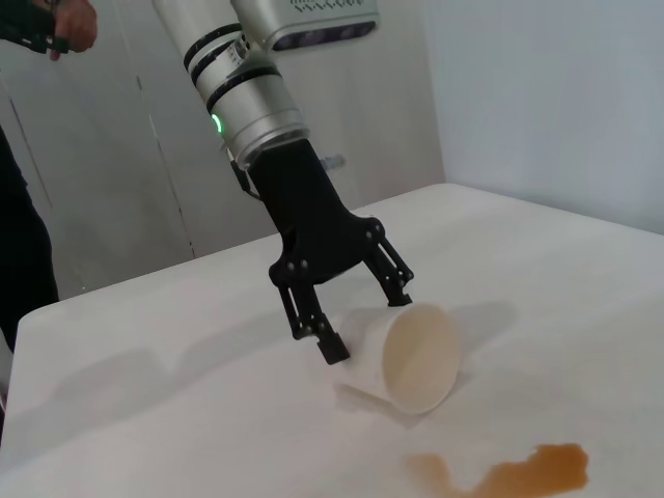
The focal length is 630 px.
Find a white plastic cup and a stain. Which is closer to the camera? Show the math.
White plastic cup: at (405, 362), depth ≈ 40.3 cm
Stain: at (554, 471), depth ≈ 33.4 cm
Comparison: 33.4 < 40.3
Answer: stain
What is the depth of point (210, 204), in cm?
176.7
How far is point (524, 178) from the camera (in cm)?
75.1
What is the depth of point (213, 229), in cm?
179.7
